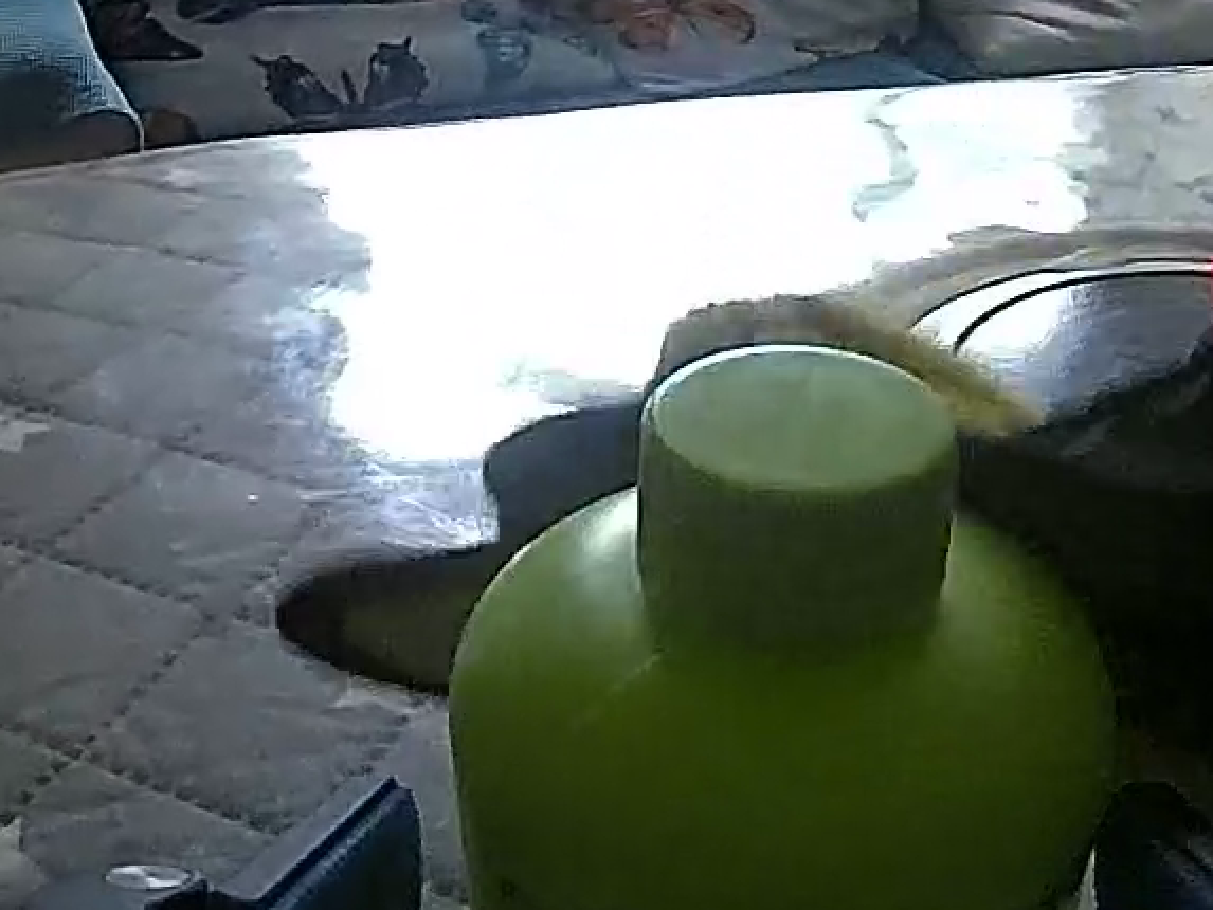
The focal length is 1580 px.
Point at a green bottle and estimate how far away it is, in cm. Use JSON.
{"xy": [782, 735], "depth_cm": 12.0}
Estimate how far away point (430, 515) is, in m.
0.338
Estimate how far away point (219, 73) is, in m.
1.542
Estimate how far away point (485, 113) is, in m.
1.632
